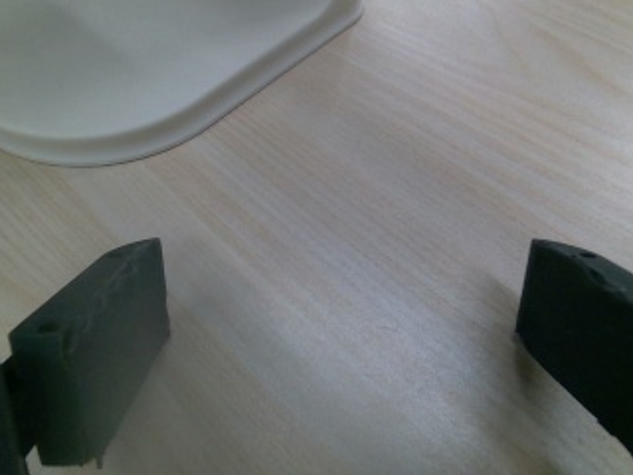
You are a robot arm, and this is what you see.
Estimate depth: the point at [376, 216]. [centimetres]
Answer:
11.7cm
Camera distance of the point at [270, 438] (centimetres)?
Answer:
9.0cm
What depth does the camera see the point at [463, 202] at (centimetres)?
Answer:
12.0cm
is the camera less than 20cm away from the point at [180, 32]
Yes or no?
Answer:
yes
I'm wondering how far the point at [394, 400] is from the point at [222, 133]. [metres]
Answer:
0.089m
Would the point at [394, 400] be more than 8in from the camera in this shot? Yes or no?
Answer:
no
